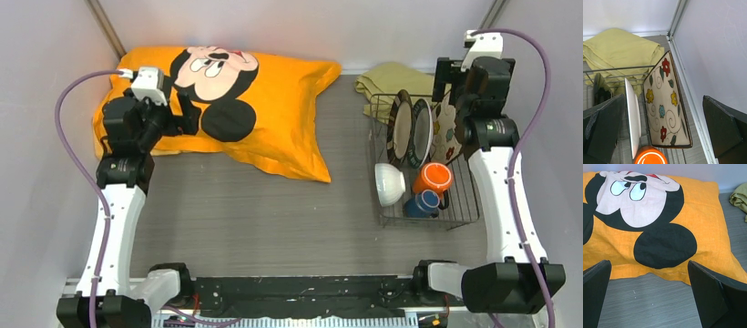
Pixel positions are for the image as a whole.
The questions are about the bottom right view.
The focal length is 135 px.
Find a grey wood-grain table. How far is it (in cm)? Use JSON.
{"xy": [655, 300], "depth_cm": 40.7}
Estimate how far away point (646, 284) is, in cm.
42.5
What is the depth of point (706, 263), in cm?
36.1
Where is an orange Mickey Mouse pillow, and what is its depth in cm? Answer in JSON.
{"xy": [706, 222], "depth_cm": 35.7}
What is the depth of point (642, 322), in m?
0.378
